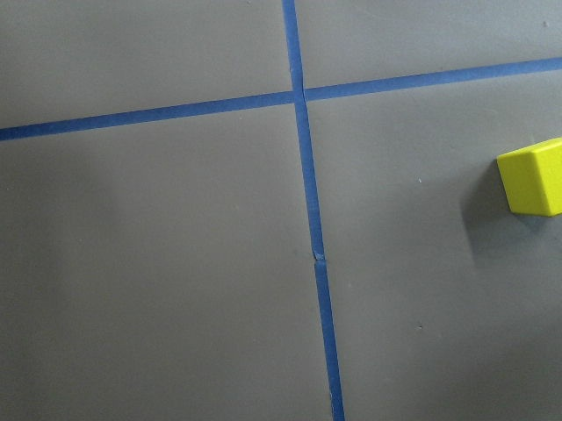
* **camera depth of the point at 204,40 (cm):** 32.7
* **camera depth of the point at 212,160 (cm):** 33.2
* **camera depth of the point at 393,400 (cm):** 34.3
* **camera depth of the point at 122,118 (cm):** 32.9
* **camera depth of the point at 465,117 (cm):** 33.2
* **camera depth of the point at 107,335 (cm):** 33.8
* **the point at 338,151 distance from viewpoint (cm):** 33.3
